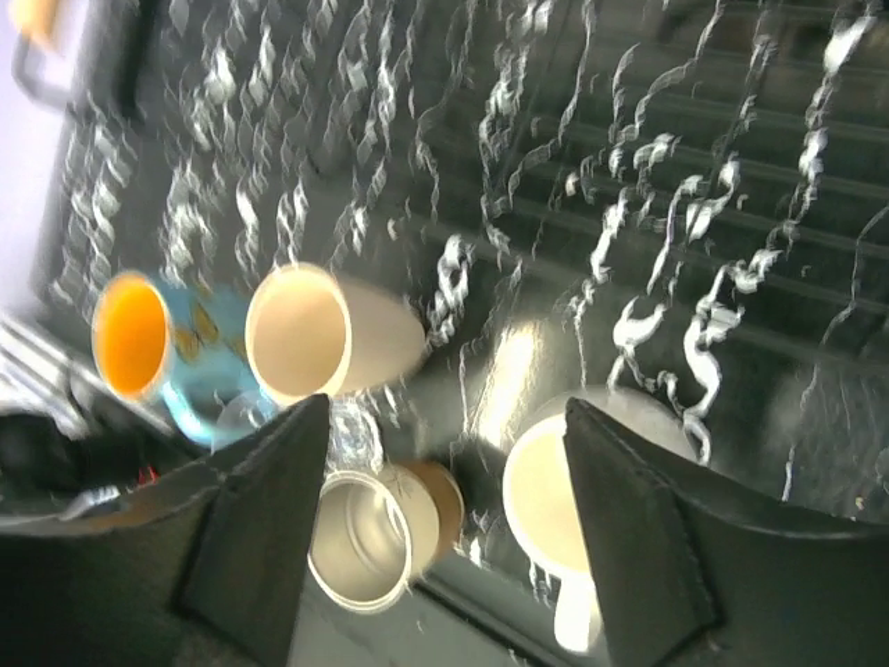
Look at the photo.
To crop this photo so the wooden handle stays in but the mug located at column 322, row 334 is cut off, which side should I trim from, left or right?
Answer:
right
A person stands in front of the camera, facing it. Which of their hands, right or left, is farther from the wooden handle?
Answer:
left
